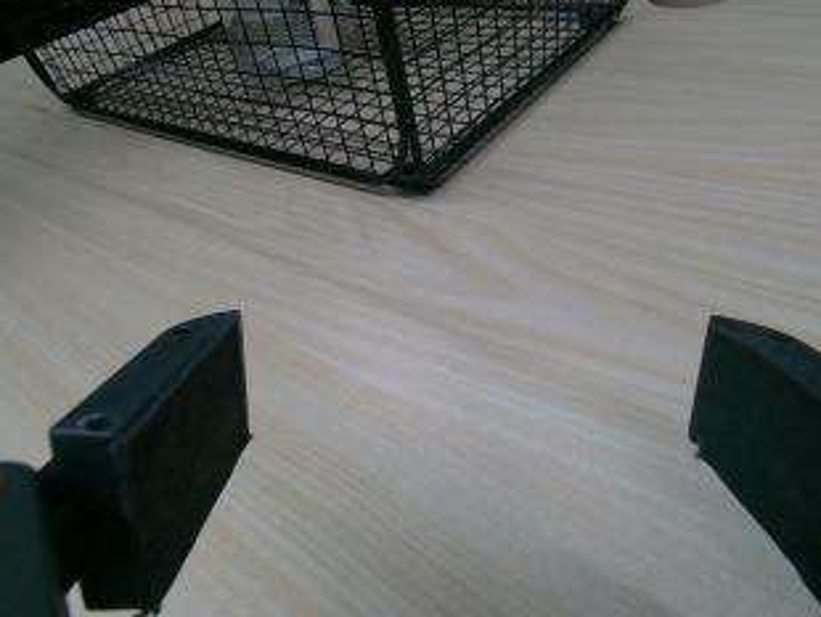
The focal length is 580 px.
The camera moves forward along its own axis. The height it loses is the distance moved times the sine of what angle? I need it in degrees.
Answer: 43°.
